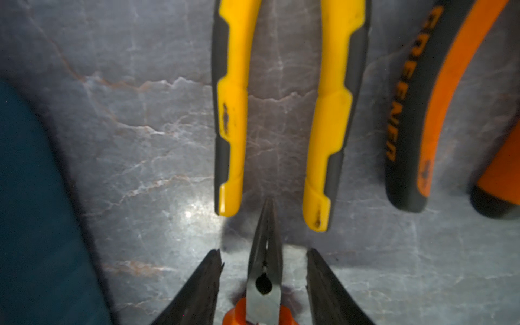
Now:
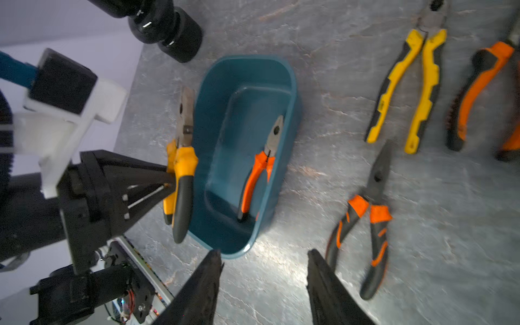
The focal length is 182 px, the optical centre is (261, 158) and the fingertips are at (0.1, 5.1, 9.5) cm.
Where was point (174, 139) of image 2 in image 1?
out of view
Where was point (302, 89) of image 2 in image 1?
[19, 66]
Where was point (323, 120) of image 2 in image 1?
[117, 155]
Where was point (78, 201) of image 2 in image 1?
out of view
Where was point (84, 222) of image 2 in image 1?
out of view
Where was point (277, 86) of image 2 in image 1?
out of view
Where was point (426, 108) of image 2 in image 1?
[338, 114]
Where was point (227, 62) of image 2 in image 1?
out of view
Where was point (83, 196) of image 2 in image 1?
out of view
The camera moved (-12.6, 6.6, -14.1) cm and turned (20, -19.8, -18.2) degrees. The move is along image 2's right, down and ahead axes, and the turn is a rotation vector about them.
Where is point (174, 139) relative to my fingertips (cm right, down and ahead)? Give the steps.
In image 1: out of view, so can't triangulate
Estimated depth ~ 20.2 cm
Right of the camera ~ -9.6 cm
Down from the camera ~ -1.9 cm
Offset = (right, down, depth) - fingertips = (-9.6, -1.9, 20.2) - (0.1, 5.1, 9.5) = (-9.7, -7.0, 10.7) cm
Between the fingers? no
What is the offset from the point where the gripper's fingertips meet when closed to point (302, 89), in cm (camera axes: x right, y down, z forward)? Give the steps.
In image 1: (19, 66)
Lens distortion: small
Corrected for the turn = (19, 66) rotated by (-20, 19.8, 18.2) degrees = (174, 112)
Parallax in x = 174 - 302 = -128 px
Pixels from centre = 174 - 261 = -87 px
Depth = (focal length * move right - pixels from centre * move ahead) / parallax = (182 * (-12.6) - (-87) * (-14.1)) / (-128) = (-2293.2 - 1226.7) / (-128) = -3519.9 / (-128) = 27.5 cm
Right of the camera ~ 6.2 cm
Down from the camera ~ -9.7 cm
Offset = (right, down, depth) - fingertips = (6.2, -9.7, 27.5) - (0.1, 5.1, 9.5) = (6.1, -14.8, 18.0) cm
Between the fingers? no
